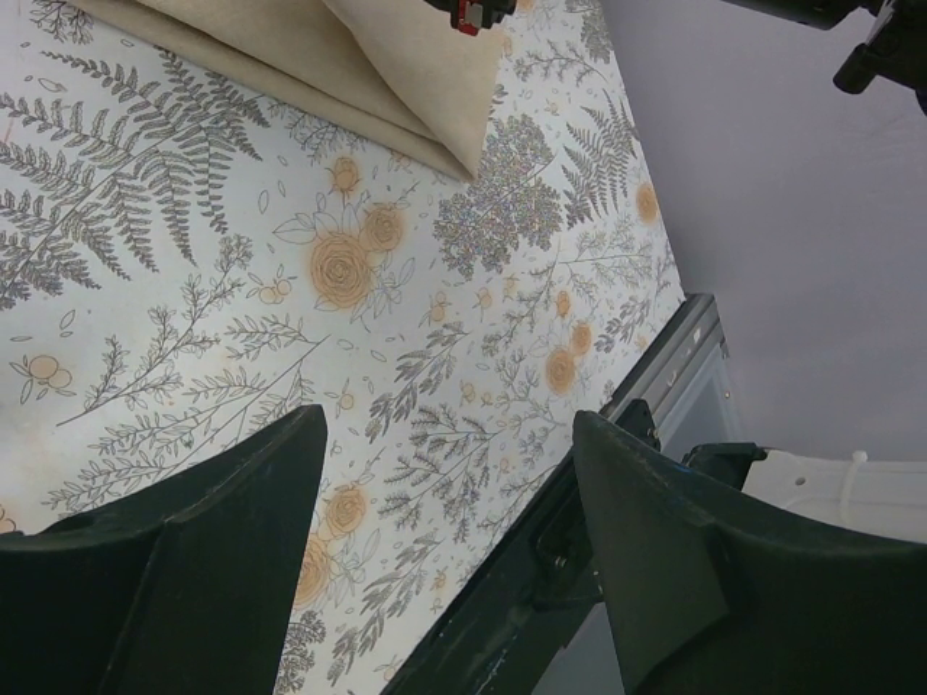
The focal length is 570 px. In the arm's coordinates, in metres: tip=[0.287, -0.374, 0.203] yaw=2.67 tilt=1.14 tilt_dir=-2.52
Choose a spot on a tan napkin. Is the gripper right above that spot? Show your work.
Tan napkin: at (381, 68)
Spot straight below the gripper: (195, 404)
Error right in the image: about 0.080 m
Error up in the image: about 0.186 m
Image right, in the arm's axes = (cos(yaw), sin(yaw)) = (cos(2.67), sin(2.67)) = (-0.891, 0.454)
Image up, in the arm's axes = (-sin(yaw), cos(yaw)) = (-0.454, -0.891)
Move = error right * image right + error up * image up = 0.080 * (-0.891, 0.454) + 0.186 * (-0.454, -0.891) = (-0.156, -0.129) m
Target = tip + move = (0.287, -0.374) + (-0.156, -0.129) = (0.131, -0.503) m
Length of the move = sqrt((-0.156)^2 + (-0.129)^2) = 0.202 m
Lined up (within 0.02 m)? 0.202 >= 0.02, so no
